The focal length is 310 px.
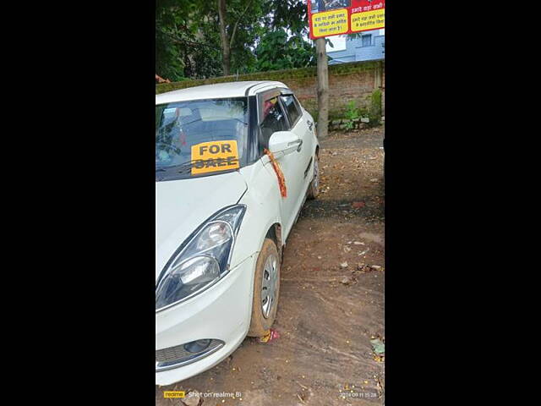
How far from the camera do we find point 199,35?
14.2 ft

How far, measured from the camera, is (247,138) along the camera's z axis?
2.13 metres

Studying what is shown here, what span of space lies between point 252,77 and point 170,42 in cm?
394

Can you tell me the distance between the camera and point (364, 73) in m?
7.05

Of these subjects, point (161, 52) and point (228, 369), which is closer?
point (228, 369)

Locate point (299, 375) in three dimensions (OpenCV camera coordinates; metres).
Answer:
(0.15, 0.91, 1.66)

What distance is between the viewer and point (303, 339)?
187 cm

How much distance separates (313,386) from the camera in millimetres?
1596

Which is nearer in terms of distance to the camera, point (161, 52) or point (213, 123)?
point (213, 123)

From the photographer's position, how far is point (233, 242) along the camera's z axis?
1502 mm

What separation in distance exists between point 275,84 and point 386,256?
2207 mm

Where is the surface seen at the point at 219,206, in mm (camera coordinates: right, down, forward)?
(-261, 19, 1593)

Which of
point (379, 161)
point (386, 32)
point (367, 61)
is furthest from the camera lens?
point (367, 61)

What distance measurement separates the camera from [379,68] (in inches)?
270

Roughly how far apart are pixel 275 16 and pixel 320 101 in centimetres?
255

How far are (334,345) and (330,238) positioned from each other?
1231 millimetres

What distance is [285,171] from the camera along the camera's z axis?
2.39 meters

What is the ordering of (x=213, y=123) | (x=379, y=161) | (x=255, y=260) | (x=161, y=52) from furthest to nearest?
(x=379, y=161) > (x=161, y=52) > (x=213, y=123) > (x=255, y=260)

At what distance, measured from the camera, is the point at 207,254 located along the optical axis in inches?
55.9

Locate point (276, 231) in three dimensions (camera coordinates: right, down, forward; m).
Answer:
(0.04, 0.19, 2.12)

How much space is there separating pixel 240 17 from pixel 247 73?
8.43 ft

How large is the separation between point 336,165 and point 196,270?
3.86m
